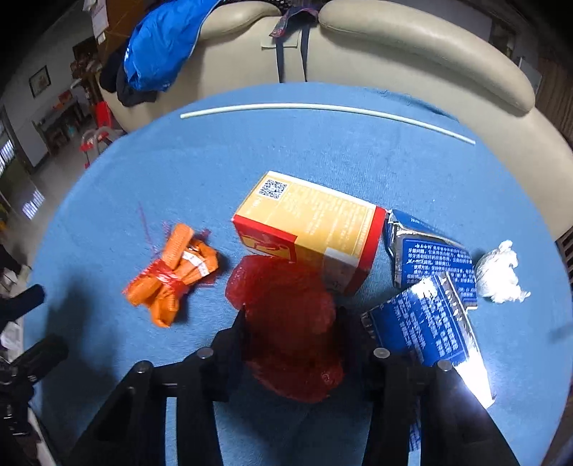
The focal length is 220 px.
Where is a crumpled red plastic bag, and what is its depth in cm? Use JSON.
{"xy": [287, 308], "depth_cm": 9.8}
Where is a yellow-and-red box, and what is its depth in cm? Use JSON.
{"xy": [315, 229], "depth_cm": 11.2}
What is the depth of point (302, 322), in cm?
9.5
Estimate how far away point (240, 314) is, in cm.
10.5
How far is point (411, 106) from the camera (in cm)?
32.2
